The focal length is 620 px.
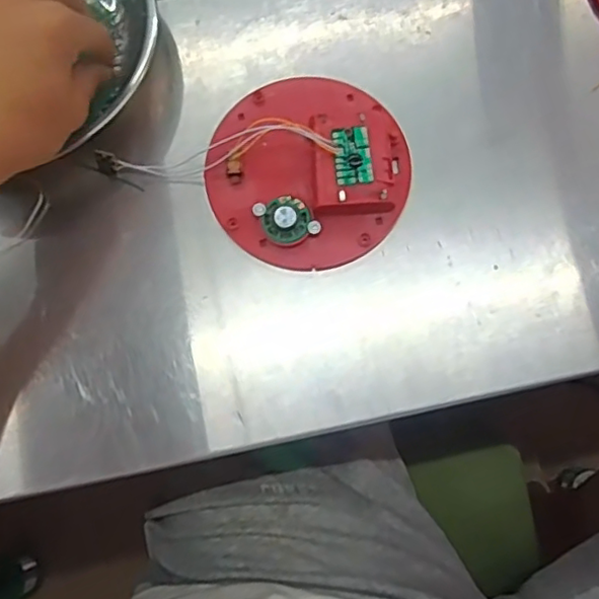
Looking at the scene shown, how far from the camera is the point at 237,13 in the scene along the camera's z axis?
40.5 cm

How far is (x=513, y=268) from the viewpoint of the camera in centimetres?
36.4

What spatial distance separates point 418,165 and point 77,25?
20.9 centimetres

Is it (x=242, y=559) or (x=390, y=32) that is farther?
(x=242, y=559)

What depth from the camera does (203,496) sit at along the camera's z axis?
1.551 ft

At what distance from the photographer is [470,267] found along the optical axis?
36.6 cm

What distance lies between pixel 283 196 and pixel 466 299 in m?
0.124

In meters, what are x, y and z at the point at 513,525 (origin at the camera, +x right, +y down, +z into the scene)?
(0.199, 0.203, 0.593)

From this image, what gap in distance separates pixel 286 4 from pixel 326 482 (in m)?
0.343

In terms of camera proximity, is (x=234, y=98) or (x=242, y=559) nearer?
(x=234, y=98)

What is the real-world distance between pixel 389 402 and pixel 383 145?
14.9 centimetres

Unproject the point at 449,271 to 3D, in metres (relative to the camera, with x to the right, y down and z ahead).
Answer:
(0.090, -0.019, 0.367)

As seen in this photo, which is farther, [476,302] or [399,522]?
[399,522]

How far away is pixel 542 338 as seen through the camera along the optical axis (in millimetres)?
357

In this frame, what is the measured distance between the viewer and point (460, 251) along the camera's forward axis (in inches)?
14.51

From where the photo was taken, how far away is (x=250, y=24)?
0.403 metres

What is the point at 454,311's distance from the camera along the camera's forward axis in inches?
14.28

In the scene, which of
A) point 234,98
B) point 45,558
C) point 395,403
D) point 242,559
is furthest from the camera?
point 45,558

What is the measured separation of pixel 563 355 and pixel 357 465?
0.200 m

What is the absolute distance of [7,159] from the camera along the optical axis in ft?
0.993

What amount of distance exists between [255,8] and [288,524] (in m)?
0.361

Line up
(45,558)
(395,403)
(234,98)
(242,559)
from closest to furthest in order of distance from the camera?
1. (395,403)
2. (234,98)
3. (242,559)
4. (45,558)

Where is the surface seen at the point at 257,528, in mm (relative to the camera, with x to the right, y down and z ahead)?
(-27, 156, 462)
